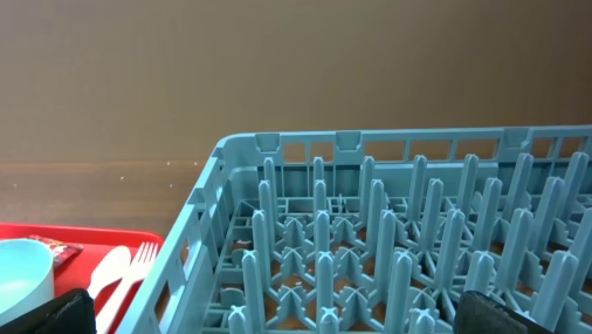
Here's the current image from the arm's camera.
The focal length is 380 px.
What's the camera's distance to the point at 589,83?
(A) 22.7 inches
(B) 32.2 inches
(C) 11.3 inches
(D) 16.0 inches
(A)

Does the camera see the point at 266,284 from a shorter distance than the point at 455,39?
(A) No
(B) Yes
(B)

please estimate depth for the point at 301,93
(A) 10.6 inches
(B) 23.2 inches
(B)

